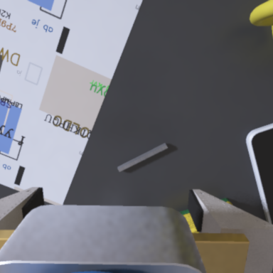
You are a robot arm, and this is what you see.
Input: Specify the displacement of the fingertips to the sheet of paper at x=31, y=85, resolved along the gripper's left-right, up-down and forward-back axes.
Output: left: 86 millimetres, up: 68 millimetres, forward: 89 millimetres
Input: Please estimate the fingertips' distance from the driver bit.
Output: 82 millimetres
